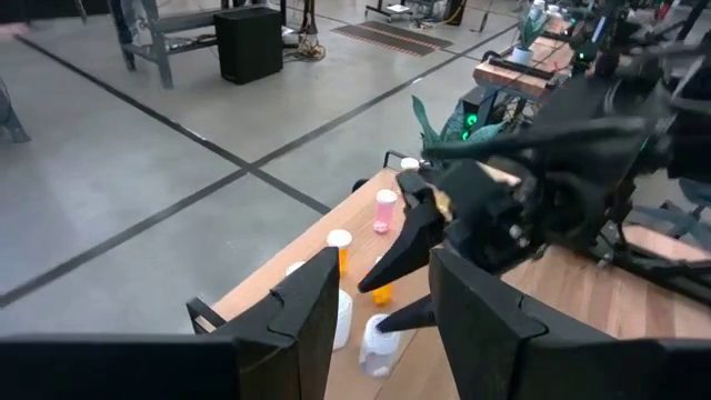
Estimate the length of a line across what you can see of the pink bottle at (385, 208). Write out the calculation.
True size ≈ 6.3 cm
Edges: (383, 233), (387, 190)
Size in pixels = √((387 − 383)² + (233 − 190)²) = 43 px
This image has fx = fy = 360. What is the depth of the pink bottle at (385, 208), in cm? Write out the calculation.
Distance = focal length × true size ÷ size in pixels = 360 × 6.3 ÷ 43 = 52.7 cm
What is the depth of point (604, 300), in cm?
64.8
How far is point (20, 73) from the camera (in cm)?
300.9
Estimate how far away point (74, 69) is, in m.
3.234
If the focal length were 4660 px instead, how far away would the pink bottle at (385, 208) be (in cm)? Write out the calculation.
Distance = focal length × true size ÷ size in pixels = 4660 × 6.3 ÷ 43 = 682.7 cm
